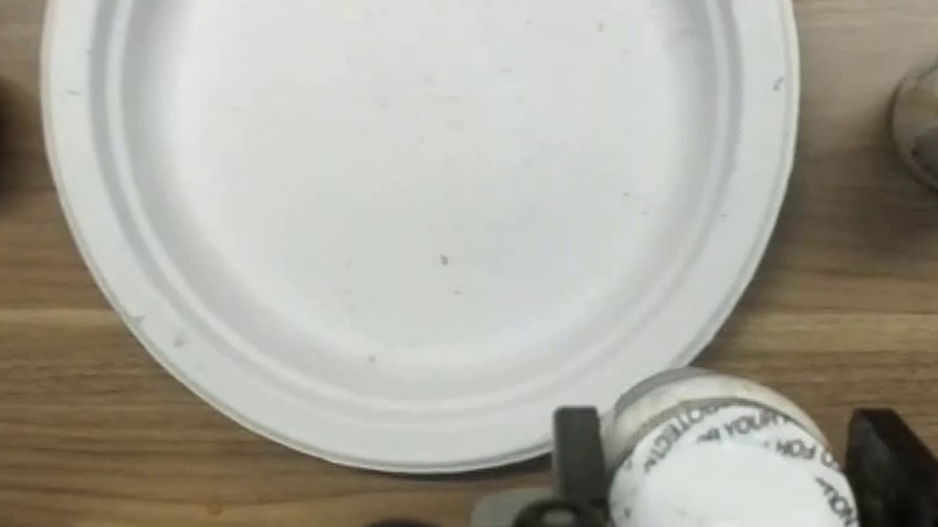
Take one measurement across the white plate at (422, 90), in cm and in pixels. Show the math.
True size ≈ 21.2 cm
Opposite edges: (53, 163), (790, 163)
Size in the image = 790 − 53 = 737 px
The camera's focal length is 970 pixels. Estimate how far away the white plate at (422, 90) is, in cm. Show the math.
Distance = focal length × true size ÷ size in the image = 970 × 21.2 ÷ 737 = 27.9 cm
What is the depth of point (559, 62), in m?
0.290
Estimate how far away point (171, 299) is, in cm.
28.5
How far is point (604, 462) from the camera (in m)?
0.146
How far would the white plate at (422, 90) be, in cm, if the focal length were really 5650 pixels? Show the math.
Distance = focal length × true size ÷ size in the image = 5650 × 21.2 ÷ 737 = 162.5 cm
